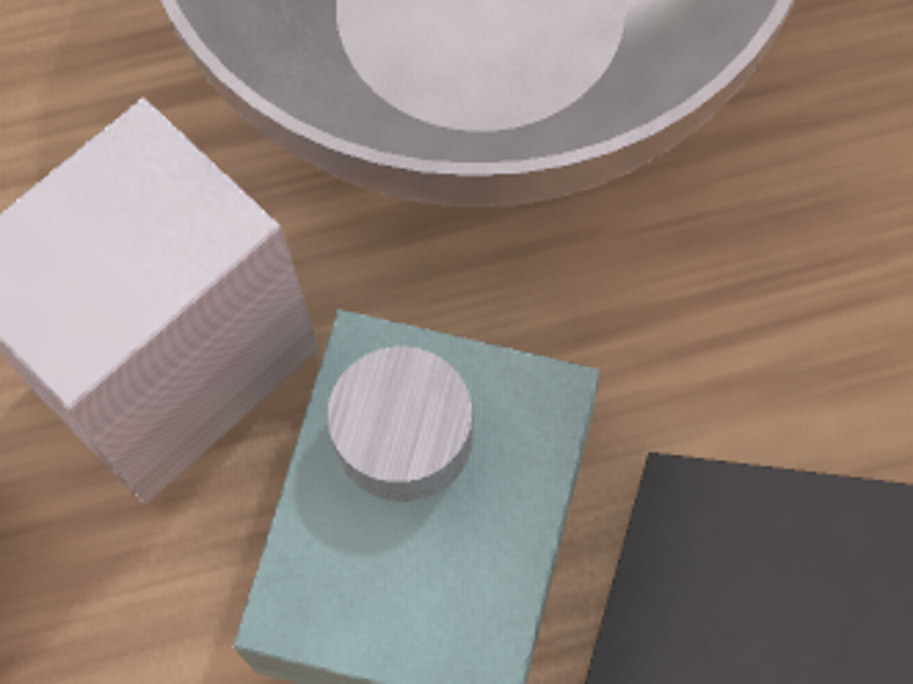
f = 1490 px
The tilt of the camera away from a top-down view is 23 degrees.
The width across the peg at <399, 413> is 1.3 inches.
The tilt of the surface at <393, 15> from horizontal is 0 degrees.
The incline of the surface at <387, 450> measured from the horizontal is 0 degrees.
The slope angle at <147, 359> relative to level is 89 degrees.
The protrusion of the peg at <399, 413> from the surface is 0.6 inches.
